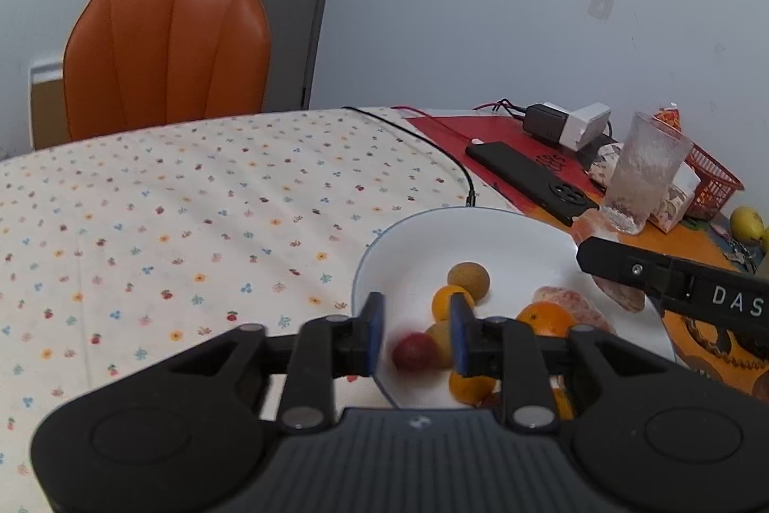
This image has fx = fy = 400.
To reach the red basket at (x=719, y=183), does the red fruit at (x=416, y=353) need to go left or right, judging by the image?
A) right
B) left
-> A
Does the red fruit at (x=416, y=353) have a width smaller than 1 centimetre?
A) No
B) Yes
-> A
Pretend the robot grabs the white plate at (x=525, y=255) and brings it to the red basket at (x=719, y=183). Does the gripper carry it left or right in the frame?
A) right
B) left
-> A
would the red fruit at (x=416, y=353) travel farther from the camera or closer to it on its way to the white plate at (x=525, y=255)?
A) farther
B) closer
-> A
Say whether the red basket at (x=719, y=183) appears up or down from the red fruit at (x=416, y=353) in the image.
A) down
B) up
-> B
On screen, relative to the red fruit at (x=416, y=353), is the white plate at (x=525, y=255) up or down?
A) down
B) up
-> B
